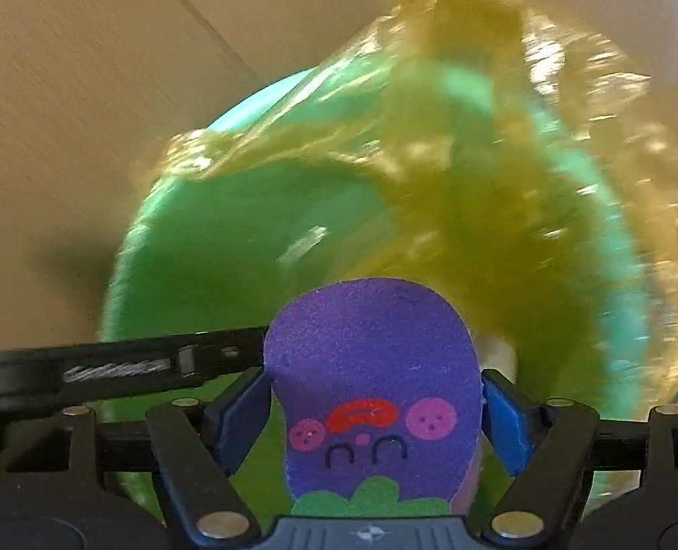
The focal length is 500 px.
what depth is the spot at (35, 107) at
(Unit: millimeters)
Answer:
235 millimeters
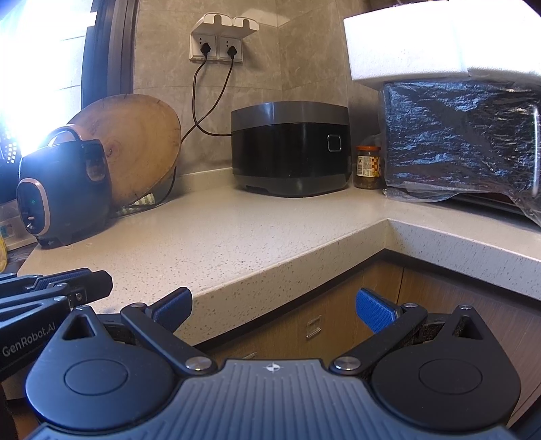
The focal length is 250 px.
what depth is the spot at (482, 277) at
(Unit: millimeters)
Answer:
265 millimeters
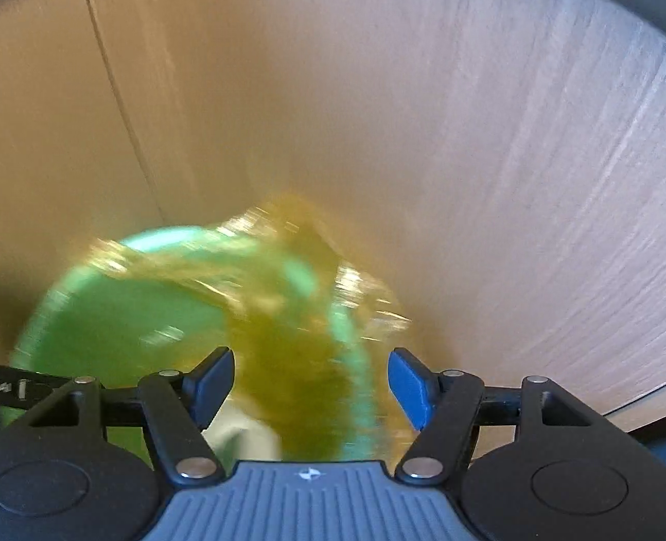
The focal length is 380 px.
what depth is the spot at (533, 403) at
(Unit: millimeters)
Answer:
75 millimeters
